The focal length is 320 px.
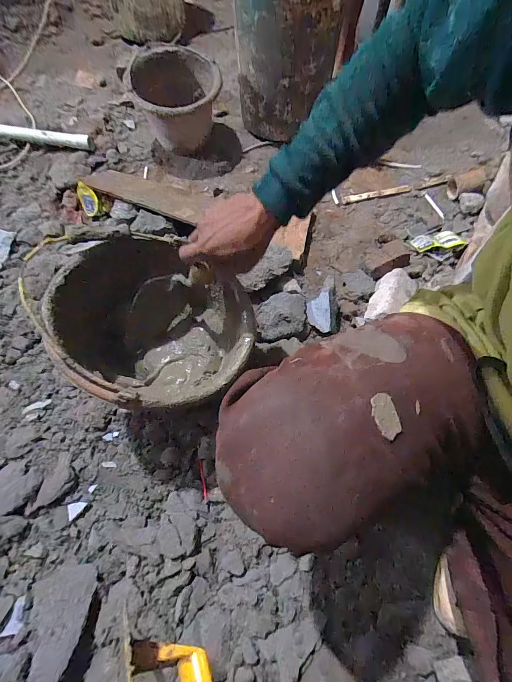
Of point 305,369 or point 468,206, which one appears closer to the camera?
point 305,369

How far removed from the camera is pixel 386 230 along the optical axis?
33.25 inches

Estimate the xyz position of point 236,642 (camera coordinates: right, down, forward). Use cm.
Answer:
(-2.8, 44.1, 44.9)

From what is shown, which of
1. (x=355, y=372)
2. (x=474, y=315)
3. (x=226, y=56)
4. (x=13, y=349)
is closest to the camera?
(x=355, y=372)

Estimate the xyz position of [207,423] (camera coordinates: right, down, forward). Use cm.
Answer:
(-9.1, 15.6, 59.9)

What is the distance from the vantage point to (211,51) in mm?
1232

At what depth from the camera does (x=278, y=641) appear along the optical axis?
17.71 inches

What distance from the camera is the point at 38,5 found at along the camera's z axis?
4.240 ft

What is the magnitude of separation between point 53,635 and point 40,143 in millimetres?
1111

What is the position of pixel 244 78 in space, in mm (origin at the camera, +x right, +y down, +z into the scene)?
(-28, -700, 883)

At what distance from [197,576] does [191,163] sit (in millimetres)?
966

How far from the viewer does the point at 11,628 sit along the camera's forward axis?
0.430m

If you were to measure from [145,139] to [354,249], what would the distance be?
686mm

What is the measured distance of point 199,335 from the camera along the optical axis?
55.7 cm

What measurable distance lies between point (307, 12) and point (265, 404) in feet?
3.184

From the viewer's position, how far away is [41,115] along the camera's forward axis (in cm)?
98.8

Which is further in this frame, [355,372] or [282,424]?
[355,372]

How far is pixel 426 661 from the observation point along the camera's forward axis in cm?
44.6

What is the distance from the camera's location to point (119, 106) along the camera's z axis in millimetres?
1012

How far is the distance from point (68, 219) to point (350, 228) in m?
0.728

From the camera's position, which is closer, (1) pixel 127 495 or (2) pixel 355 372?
(2) pixel 355 372

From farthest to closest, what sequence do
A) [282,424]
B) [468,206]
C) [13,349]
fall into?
[468,206] > [13,349] > [282,424]

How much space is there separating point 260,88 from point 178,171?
0.313 m
